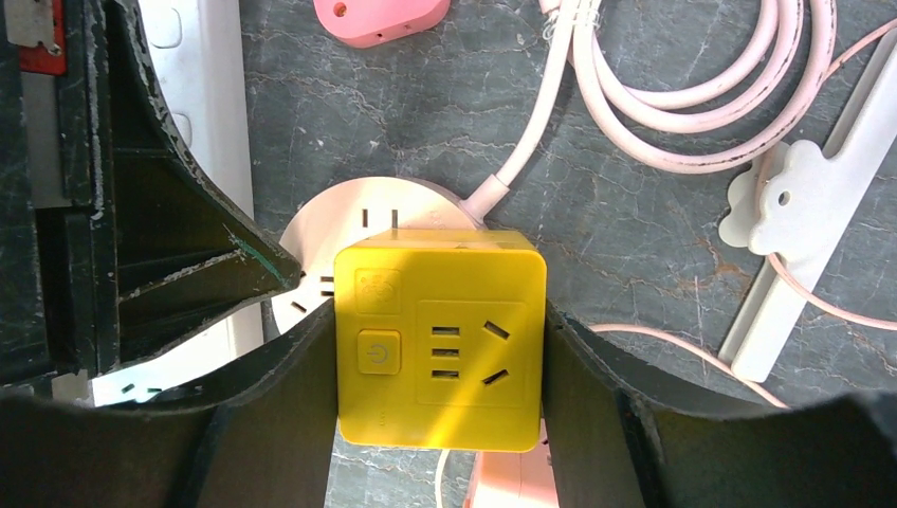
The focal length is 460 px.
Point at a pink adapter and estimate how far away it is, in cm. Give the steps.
Location: (371, 23)
Edges: (322, 24), (436, 24)
Span in the image = 436 − 322 = 114 px
Actual span ≈ 4.8 cm
Distance = focal length × actual span / span in the image = 460 × 4.8 / 114 = 19.4 cm
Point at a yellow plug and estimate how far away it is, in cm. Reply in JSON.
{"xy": [440, 288], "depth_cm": 12.6}
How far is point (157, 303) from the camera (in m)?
0.138
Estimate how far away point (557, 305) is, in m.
0.213
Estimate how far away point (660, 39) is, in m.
0.188
